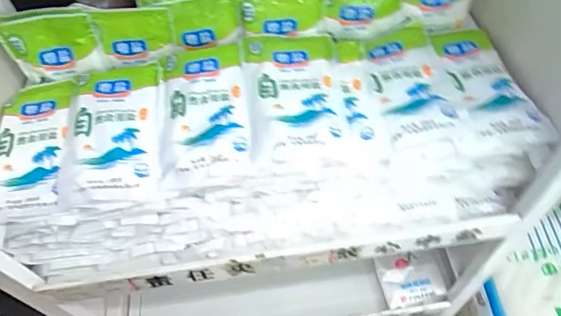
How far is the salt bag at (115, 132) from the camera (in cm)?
48.7
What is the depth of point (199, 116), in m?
0.476
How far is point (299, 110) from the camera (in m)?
0.477
